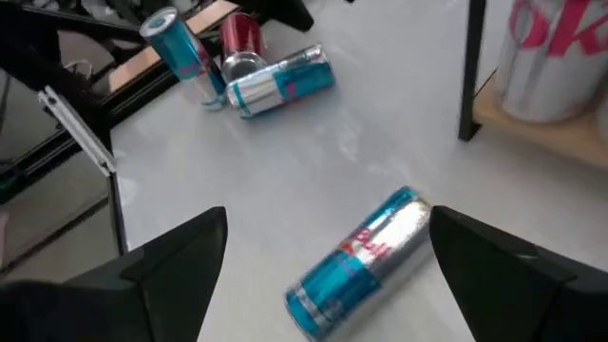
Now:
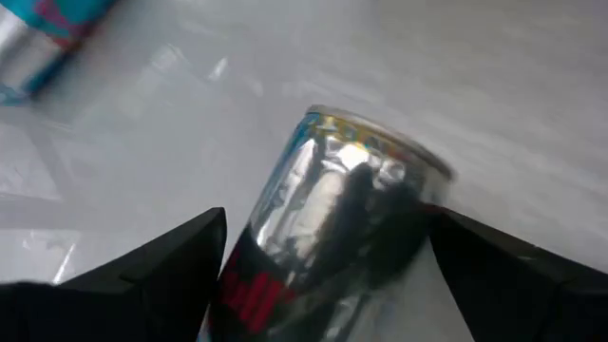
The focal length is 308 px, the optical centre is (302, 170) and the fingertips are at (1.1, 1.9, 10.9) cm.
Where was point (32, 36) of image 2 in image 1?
[275, 94]
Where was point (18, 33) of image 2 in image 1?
[272, 91]
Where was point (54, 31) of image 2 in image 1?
[285, 95]
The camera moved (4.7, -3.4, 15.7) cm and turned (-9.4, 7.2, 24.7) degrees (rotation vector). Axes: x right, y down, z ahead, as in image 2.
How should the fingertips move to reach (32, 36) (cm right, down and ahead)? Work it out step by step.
Same point in image 1: (275, 94)
Lens distortion: small
Without the rotation = (275, 94) rotated by (9.4, -7.2, -24.7) degrees = (191, 65)
Disparity in x = 191 - 32 = 159 px
Pixels from centre = 191 - 302 = -111 px
Depth = (focal length * move right - pixels from centre * move ahead) / disparity = (308 * 4.7 - (-111) * 15.7) / 159 = (1447.6 - (-1742.7)) / 159 = 3190.3 / 159 = 20.1 cm
Right of the camera: about -17.8 cm
Down from the camera: about -8.9 cm
Offset = (right, down, depth) - fingertips = (-17.8, -8.9, 20.1) - (1.1, 1.9, 10.9) = (-18.9, -10.8, 9.2) cm
Between the fingers? no
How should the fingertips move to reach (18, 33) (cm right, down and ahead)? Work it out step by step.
Same point in image 1: (272, 91)
Lens distortion: small
Without the rotation = (272, 91) rotated by (9.4, -7.2, -24.7) degrees = (186, 63)
Disparity in x = 186 - 18 = 168 px
Pixels from centre = 186 - 302 = -116 px
Depth = (focal length * move right - pixels from centre * move ahead) / disparity = (308 * 4.7 - (-116) * 15.7) / 168 = (1447.6 - (-1821.2)) / 168 = 3268.8 / 168 = 19.5 cm
Right of the camera: about -18.1 cm
Down from the camera: about -8.8 cm
Offset = (right, down, depth) - fingertips = (-18.1, -8.8, 19.5) - (1.1, 1.9, 10.9) = (-19.2, -10.7, 8.6) cm
Between the fingers? no
